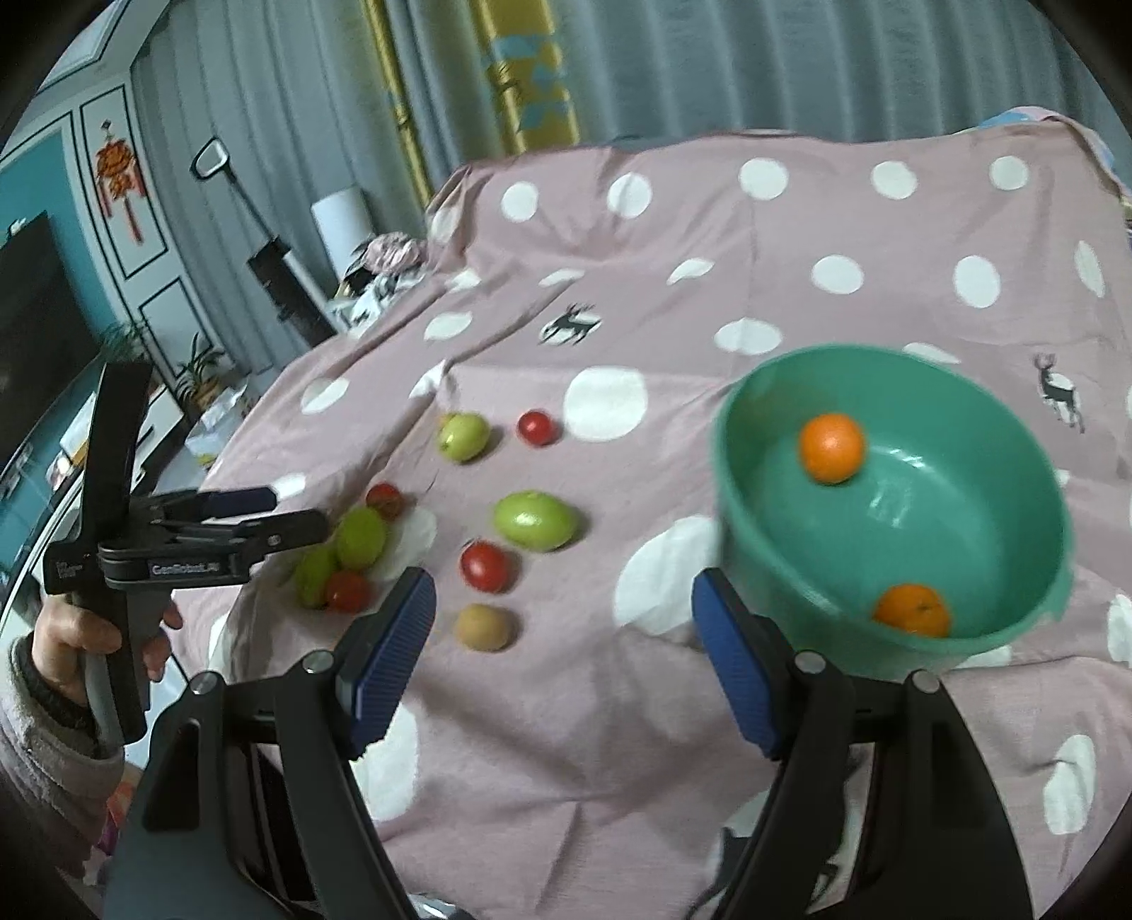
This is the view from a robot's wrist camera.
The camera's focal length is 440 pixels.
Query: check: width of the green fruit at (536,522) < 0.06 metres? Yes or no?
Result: Yes
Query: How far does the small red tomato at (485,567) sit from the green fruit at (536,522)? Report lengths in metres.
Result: 0.039
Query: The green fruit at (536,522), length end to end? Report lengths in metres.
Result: 0.051
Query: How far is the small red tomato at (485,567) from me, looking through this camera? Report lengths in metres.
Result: 0.239
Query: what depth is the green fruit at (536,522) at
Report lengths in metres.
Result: 0.248
